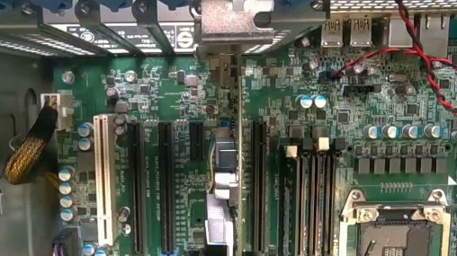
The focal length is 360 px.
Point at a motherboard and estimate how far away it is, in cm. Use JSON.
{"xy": [176, 88], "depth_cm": 23.5}
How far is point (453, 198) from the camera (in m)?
0.24
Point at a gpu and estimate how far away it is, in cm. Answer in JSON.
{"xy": [228, 178], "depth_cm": 13.7}
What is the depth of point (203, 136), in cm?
23.6
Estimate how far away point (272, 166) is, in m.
0.24
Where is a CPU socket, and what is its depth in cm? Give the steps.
Pixel: (392, 250)
Edges: (339, 246), (448, 251)
Span in pixels = √((448 - 339)² + (251 - 246)²) = 109 px
Physical span ≈ 7.6 cm
Depth = focal length × physical span / span in pixels = 360 × 7.6 / 109 = 25.1 cm
